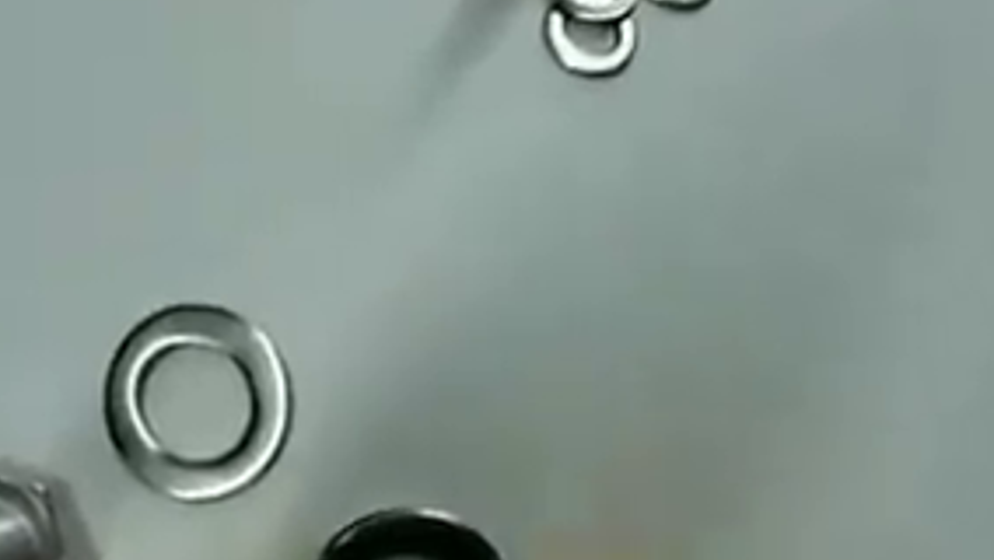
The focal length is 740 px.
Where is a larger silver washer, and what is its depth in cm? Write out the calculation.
Pixel: (218, 330)
Endpoints: (199, 306), (199, 502)
Span in pixels = 502 - 306 = 196 px
Physical span ≈ 3.7 cm
Depth = focal length × physical span / span in pixels = 740 × 3.7 / 196 = 14.0 cm
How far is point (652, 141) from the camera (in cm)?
14.1
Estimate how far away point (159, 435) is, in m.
0.13
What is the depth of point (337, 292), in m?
0.14
